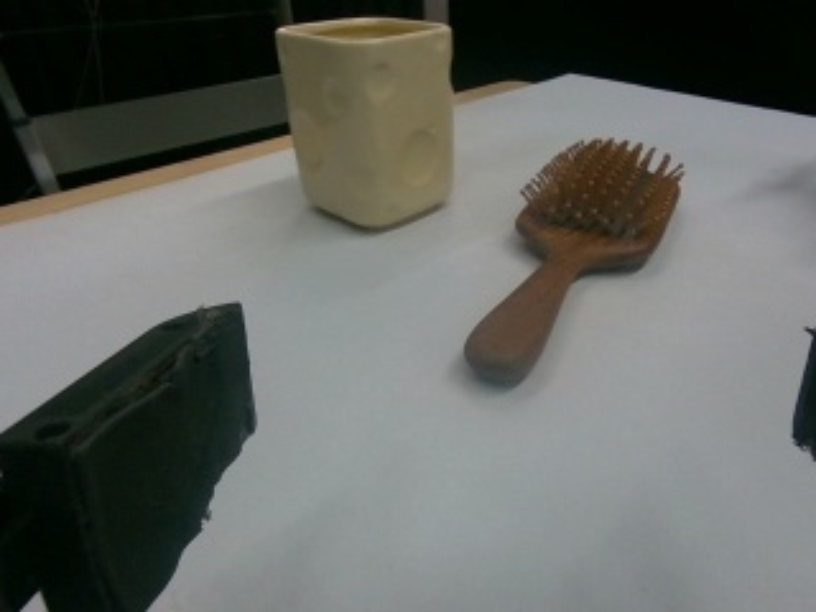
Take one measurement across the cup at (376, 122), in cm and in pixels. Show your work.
Physical size: about 9.8 cm
Endpoints: (292, 126), (453, 119)
Size in pixels = sqrt((453 - 292)^2 + (126 - 119)^2) = 161 px
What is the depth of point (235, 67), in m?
1.742
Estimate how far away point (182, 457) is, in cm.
7.1
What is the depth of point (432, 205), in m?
0.365
